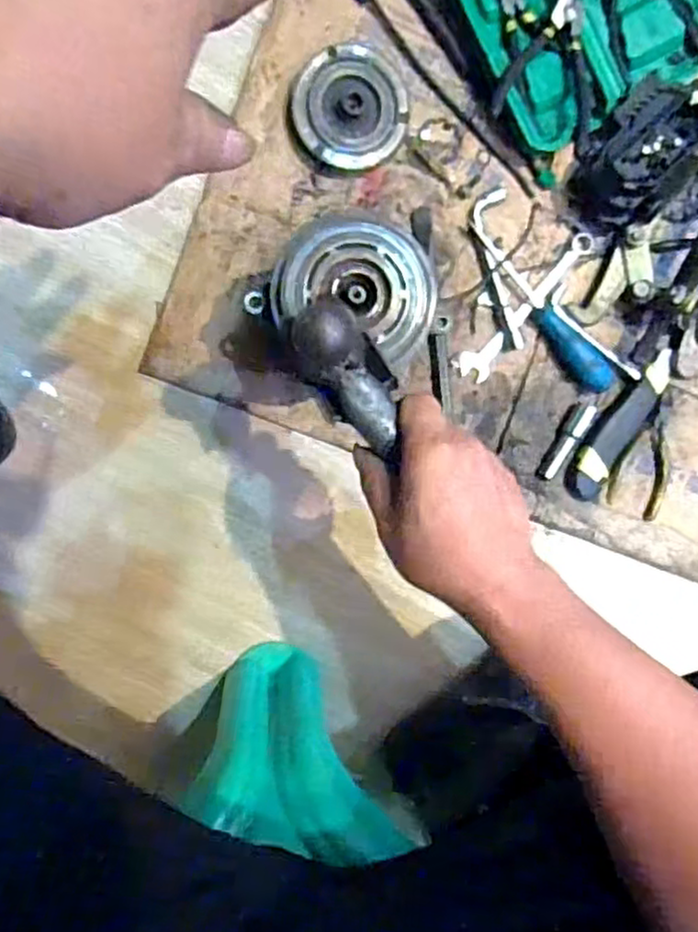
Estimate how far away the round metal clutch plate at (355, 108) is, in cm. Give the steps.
Edge pixels: (348, 43), (348, 173)
True span across the line of sight ≈ 11.5 cm
Span in the image = 173 - 43 = 130 px
Focal length ≈ 710 px
Depth = focal length × true span / span in the image = 710 × 11.5 / 130 = 62.8 cm
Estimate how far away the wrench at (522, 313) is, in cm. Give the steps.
Edge pixels: (580, 233), (461, 378)
True span across the line of sight ≈ 17.4 cm
Span in the image = √((580 - 461)² + (378 - 233)²) = 188 px
Depth = focal length × true span / span in the image = 710 × 17.4 / 188 = 65.7 cm
